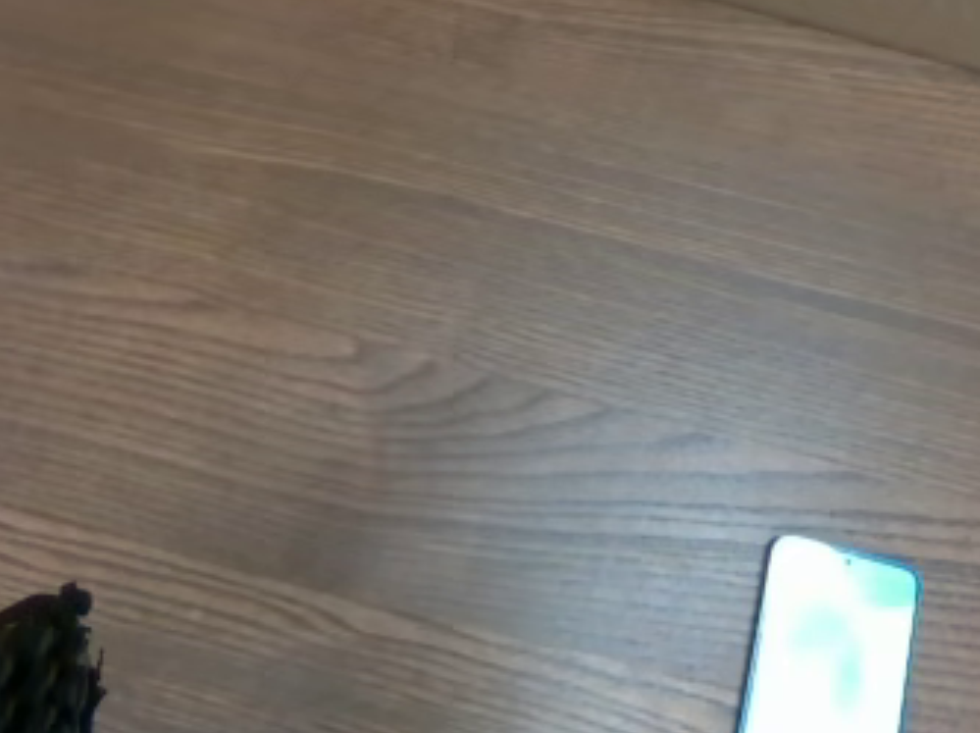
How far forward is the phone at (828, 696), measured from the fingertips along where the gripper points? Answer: about 255 millimetres
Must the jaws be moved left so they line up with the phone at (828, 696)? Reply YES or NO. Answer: NO
